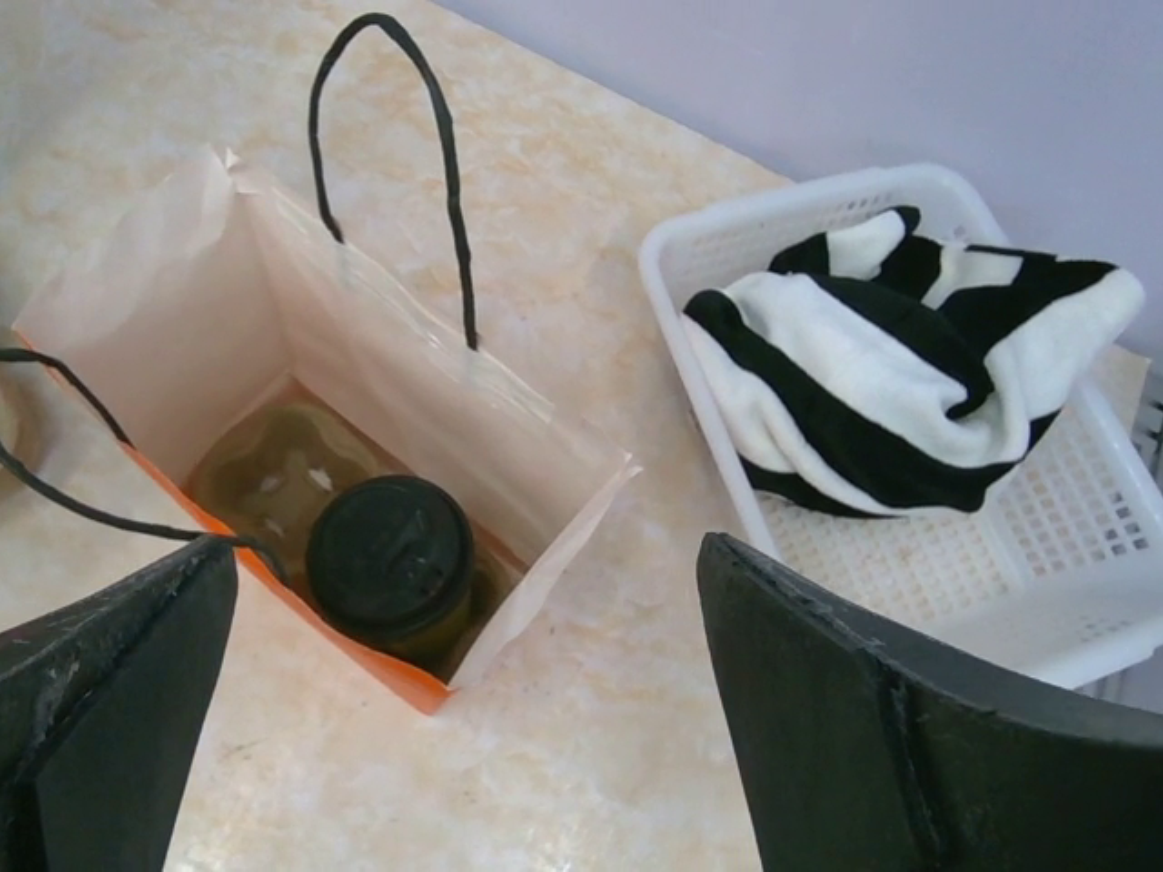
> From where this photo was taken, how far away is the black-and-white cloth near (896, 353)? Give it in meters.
0.463 meters.
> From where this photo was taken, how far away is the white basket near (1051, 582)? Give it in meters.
0.547 meters.
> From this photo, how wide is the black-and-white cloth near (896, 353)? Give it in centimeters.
26.1 centimeters.
